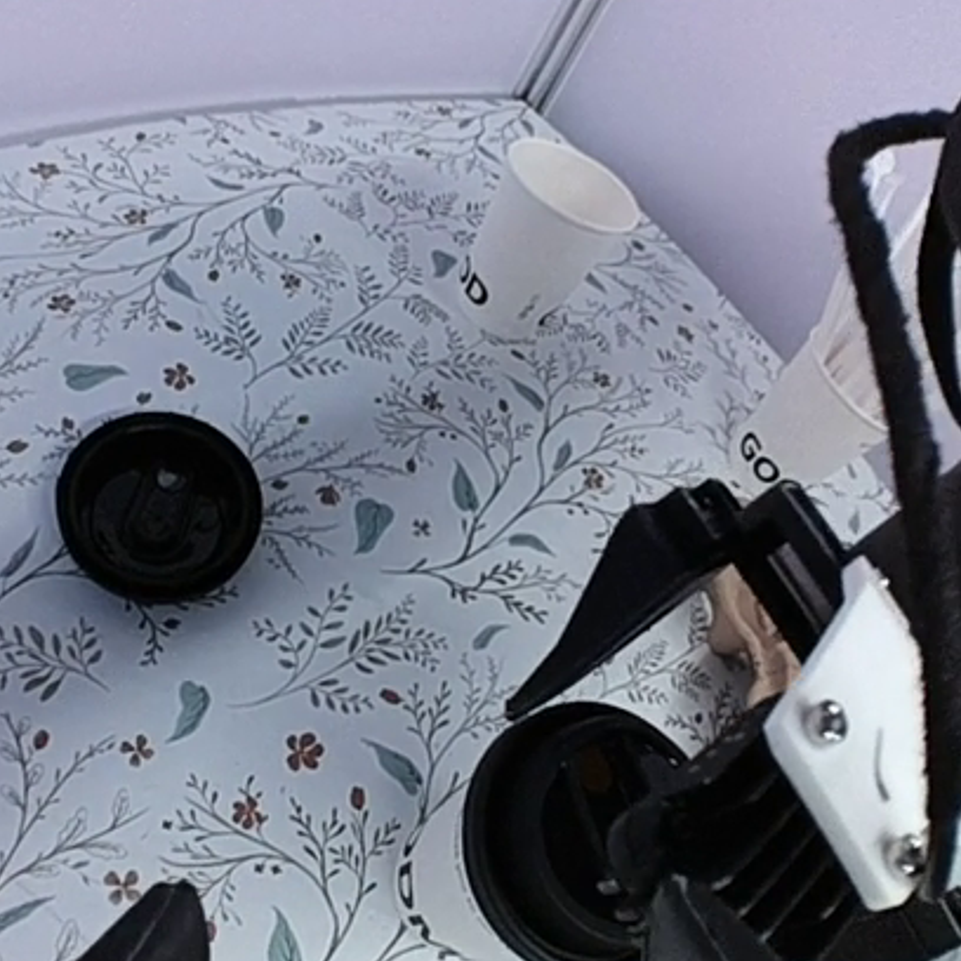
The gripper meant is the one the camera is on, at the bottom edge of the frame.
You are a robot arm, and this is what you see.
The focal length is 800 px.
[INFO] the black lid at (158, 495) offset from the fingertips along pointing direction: 10.0 in
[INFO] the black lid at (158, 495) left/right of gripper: left
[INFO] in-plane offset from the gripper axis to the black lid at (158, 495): left: 4.8 in, down: 2.1 in
